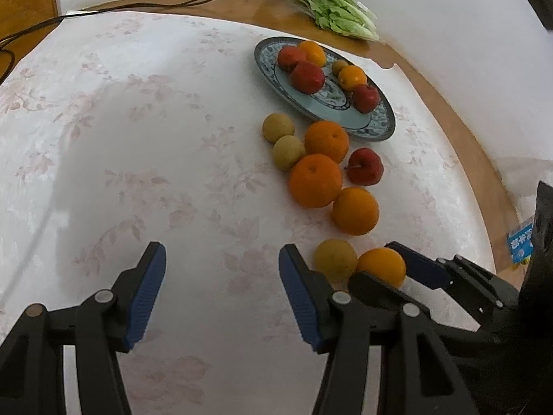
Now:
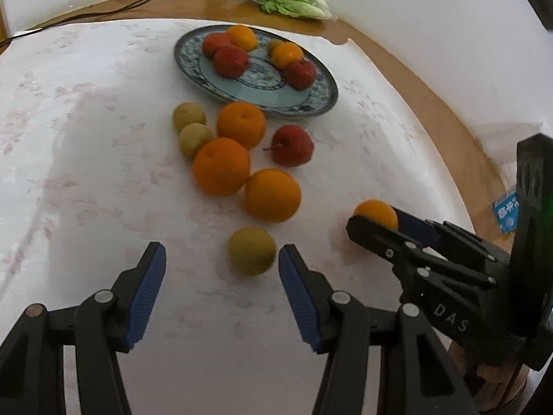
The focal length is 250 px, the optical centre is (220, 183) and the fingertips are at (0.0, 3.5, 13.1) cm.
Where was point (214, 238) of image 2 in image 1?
[305, 247]
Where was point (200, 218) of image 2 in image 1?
[293, 227]
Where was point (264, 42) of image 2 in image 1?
[328, 61]
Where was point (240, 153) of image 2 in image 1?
[335, 171]
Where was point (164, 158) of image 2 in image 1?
[257, 165]
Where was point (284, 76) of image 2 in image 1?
[349, 97]
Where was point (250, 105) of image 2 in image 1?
[337, 125]
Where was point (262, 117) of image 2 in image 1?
[347, 138]
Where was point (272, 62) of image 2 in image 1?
[339, 82]
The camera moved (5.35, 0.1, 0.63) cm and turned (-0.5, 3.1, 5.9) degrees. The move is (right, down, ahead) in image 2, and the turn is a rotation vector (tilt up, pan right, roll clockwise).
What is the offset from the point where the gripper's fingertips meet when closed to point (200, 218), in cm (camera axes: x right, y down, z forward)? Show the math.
Match in image 1: (293, 227)
Lens distortion: small
Without the rotation = (293, 227) rotated by (0.5, -3.1, -5.9) degrees = (282, 217)
Parallax in x = 282 - 200 = 82 px
Pixels from centre = 282 - 220 = 62 px
Depth = (focal length * move right - pixels from centre * move ahead) / parallax = (250 * 5.35 - 62 * 0.63) / 82 = (1337.5 - 39.06) / 82 = 1298.44 / 82 = 15.8 cm
Right of the camera = (x - centre x) * depth / focal length = (200 - 220) * 15.8 / 250 = -1.3 cm
Down from the camera = (y - centre y) * depth / focal length = (218 - 183) * 15.8 / 250 = 2.2 cm
Offset = (right, down, depth) - fingertips = (-1.3, 2.2, 15.8) - (0.0, 3.5, 13.1) = (-1.3, -1.3, 2.7) cm
Between the fingers? no
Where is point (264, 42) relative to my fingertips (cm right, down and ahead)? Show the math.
Match in image 1: (328, 61)
Lens distortion: too large to triangulate
Depth by eye ≈ 28.0 cm
Right of the camera ≈ 5.7 cm
Down from the camera ≈ -18.0 cm
Offset = (right, down, depth) - fingertips = (5.7, -18.0, 28.0) - (0.0, 3.5, 13.1) = (5.7, -21.5, 14.9) cm
Between the fingers? no
